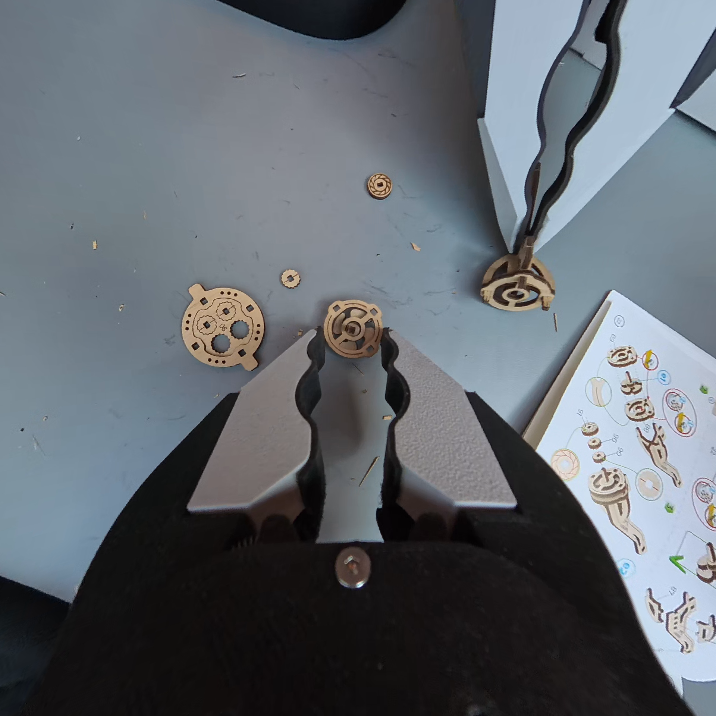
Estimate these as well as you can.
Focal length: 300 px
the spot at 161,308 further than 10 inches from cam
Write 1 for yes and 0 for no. 0
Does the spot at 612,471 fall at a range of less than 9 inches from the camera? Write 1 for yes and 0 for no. 1
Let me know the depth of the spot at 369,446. 6.2 inches.
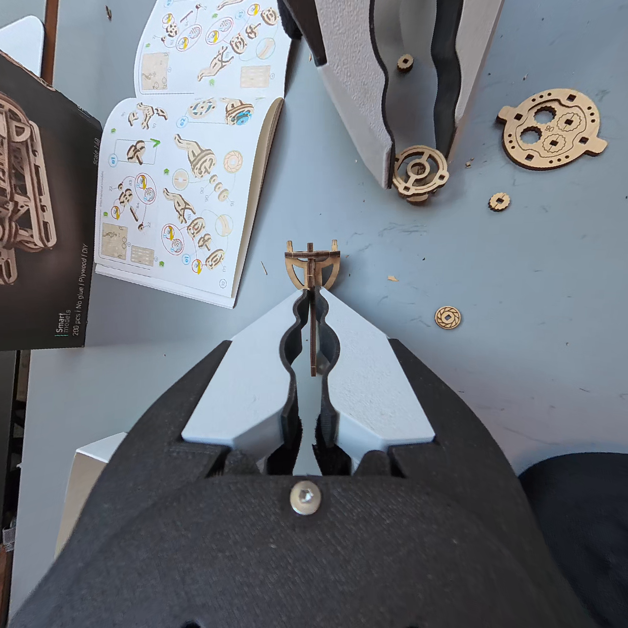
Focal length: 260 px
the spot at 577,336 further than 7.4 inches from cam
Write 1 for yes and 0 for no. 0
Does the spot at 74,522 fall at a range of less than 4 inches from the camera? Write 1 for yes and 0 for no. 0
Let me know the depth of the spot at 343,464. 6.2 inches.
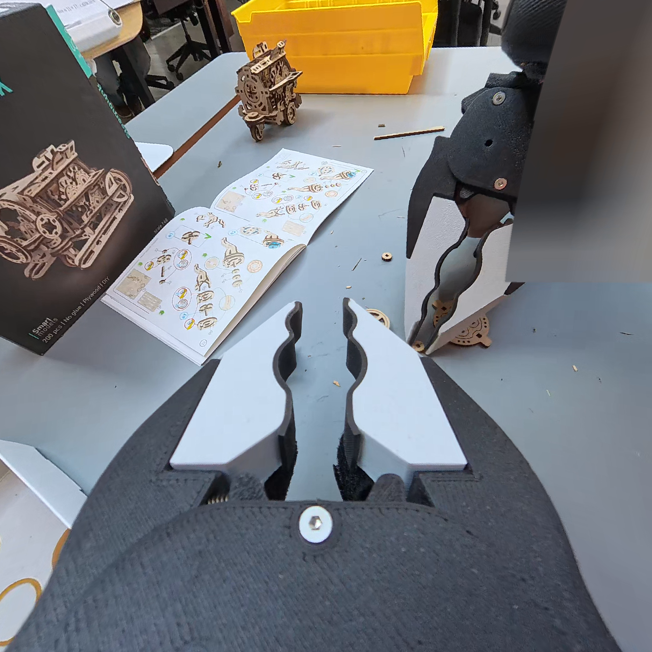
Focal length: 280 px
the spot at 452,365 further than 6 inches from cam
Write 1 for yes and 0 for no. 1
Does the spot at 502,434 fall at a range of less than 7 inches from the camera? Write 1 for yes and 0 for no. 1
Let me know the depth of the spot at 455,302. 7.4 inches.
